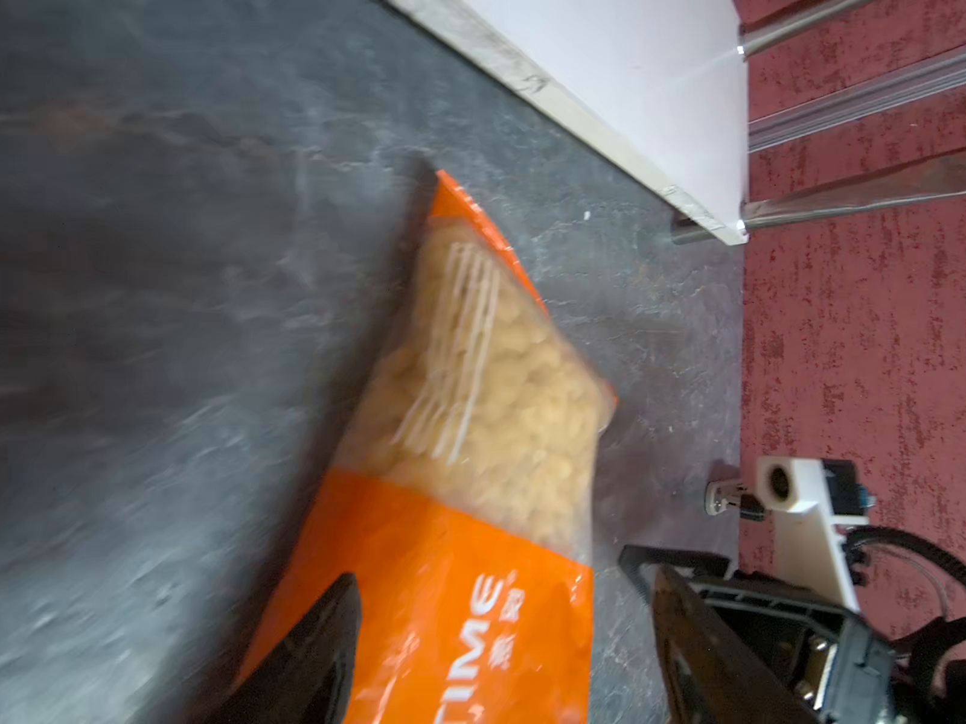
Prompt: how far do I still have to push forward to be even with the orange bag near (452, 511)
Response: About 4.5 cm.

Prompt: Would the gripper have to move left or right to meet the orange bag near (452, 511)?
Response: Left.

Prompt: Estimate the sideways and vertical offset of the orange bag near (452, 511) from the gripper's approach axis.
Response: Left 1.8 cm and down 2.1 cm.

